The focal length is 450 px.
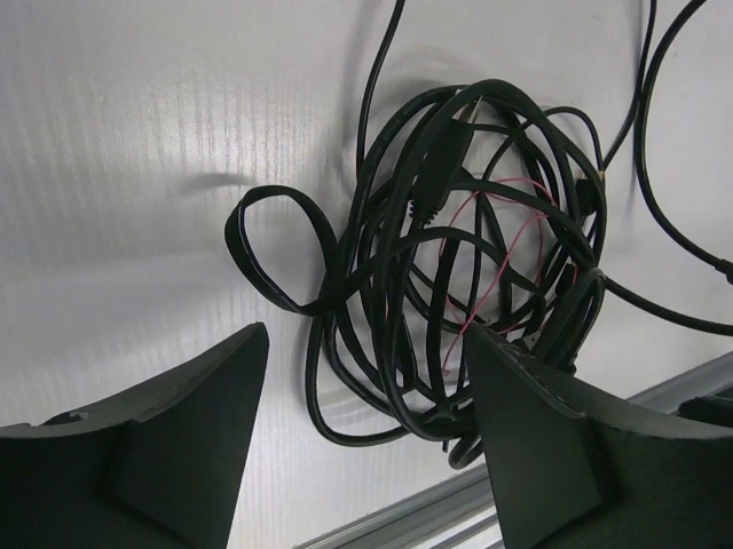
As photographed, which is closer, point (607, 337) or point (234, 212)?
point (234, 212)

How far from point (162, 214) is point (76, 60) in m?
0.052

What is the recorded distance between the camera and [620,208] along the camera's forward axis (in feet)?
0.952

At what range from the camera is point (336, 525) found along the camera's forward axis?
24.6cm

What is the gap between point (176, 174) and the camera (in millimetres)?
157

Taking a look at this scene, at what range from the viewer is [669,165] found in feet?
0.997

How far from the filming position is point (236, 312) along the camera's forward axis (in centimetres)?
18.2

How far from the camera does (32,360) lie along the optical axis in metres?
0.153

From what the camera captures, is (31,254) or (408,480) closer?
(31,254)

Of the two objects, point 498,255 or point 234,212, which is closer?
point 234,212

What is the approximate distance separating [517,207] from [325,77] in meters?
0.128

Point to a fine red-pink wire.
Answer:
[506,257]

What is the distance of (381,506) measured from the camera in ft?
0.849

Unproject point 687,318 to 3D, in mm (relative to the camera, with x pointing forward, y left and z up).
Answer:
(347, -266, -25)

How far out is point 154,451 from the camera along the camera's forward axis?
7.4 centimetres

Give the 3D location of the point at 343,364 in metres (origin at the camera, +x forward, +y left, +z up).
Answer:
(0.211, 0.007, -0.036)

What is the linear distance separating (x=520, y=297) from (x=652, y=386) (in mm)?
227

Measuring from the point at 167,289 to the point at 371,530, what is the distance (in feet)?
0.625
